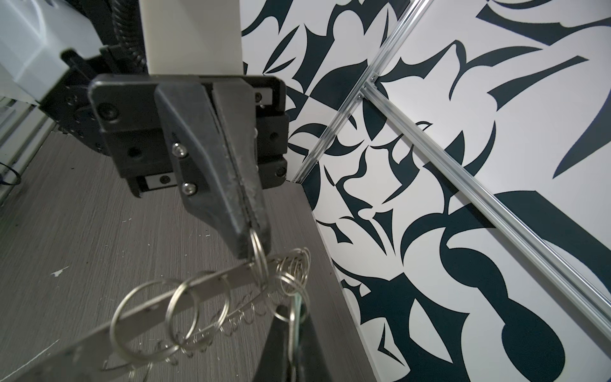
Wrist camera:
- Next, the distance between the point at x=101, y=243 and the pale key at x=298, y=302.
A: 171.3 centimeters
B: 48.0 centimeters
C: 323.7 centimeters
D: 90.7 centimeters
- B: 48.0 centimeters
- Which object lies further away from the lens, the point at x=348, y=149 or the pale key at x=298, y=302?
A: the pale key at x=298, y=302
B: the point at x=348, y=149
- B: the point at x=348, y=149
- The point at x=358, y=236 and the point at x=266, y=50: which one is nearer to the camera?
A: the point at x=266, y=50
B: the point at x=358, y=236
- A: the point at x=266, y=50
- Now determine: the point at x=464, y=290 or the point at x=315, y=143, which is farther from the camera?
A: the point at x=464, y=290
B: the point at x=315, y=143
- B: the point at x=315, y=143
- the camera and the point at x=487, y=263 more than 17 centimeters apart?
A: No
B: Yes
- B: Yes
